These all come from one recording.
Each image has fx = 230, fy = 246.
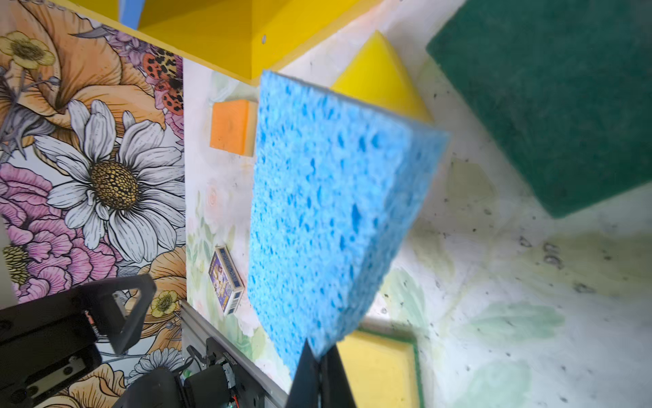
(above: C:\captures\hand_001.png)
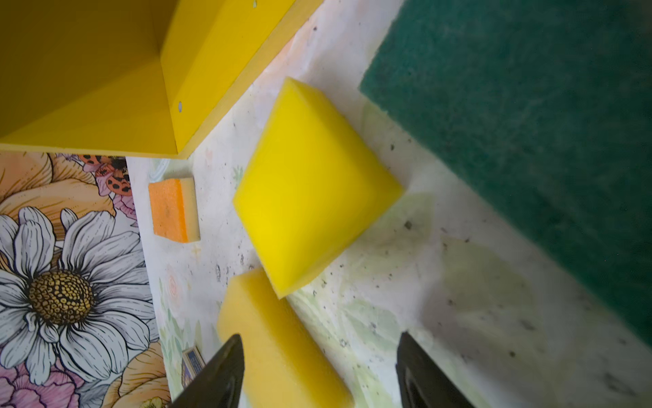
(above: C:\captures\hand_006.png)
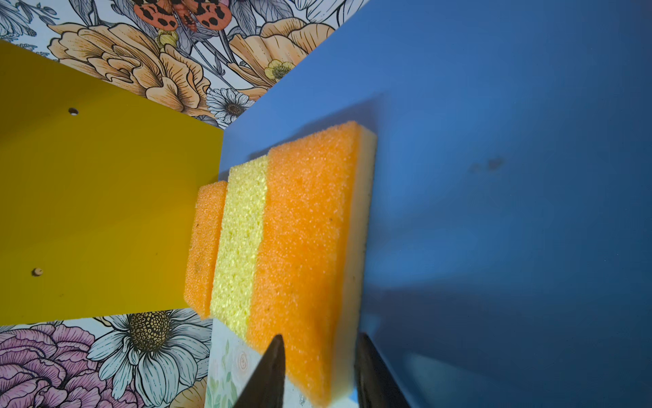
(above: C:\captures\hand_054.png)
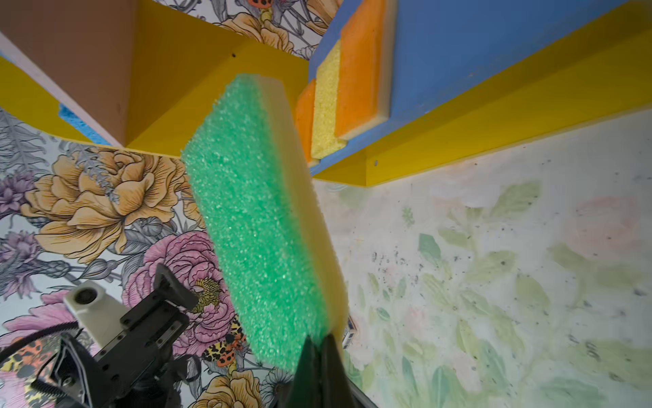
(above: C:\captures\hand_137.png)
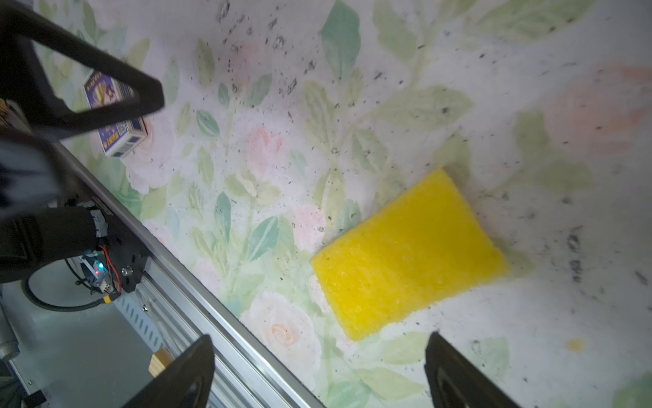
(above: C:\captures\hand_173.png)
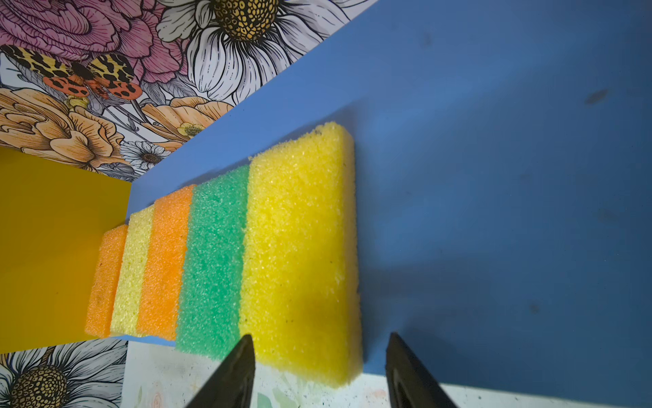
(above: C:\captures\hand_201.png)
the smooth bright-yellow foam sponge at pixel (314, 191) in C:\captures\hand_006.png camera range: 10.1 cm
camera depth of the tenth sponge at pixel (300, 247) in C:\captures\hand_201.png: 11.7 cm
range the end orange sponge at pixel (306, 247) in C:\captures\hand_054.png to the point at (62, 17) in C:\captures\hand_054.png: 51.8 cm
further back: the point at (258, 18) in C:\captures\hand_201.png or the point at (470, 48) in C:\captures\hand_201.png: the point at (258, 18) in C:\captures\hand_201.png
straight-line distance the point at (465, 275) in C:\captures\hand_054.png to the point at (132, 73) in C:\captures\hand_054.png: 60.1 cm
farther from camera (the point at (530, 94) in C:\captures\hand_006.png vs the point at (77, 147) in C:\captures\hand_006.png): the point at (77, 147) in C:\captures\hand_006.png
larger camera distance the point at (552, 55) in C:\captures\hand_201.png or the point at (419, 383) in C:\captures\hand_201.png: the point at (552, 55) in C:\captures\hand_201.png
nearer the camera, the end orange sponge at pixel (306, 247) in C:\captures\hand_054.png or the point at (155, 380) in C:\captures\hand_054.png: the end orange sponge at pixel (306, 247) in C:\captures\hand_054.png
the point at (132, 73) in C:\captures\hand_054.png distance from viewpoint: 43.2 cm
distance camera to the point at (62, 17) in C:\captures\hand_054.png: 33.4 cm
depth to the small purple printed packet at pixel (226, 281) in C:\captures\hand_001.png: 35.6 cm
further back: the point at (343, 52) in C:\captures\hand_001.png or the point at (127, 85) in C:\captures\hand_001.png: the point at (127, 85) in C:\captures\hand_001.png
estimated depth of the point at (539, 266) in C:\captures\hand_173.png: 14.1 cm
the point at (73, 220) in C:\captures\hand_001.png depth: 46.8 cm
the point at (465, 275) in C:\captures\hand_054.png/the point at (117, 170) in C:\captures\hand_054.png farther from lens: the point at (117, 170) in C:\captures\hand_054.png
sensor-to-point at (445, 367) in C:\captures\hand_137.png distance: 29.3 cm
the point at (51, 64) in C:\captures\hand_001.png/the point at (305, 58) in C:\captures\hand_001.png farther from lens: the point at (51, 64) in C:\captures\hand_001.png
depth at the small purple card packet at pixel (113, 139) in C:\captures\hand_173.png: 26.4 cm
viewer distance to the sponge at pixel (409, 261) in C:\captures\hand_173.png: 15.5 cm
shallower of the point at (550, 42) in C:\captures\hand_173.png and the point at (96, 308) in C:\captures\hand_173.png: the point at (550, 42) in C:\captures\hand_173.png
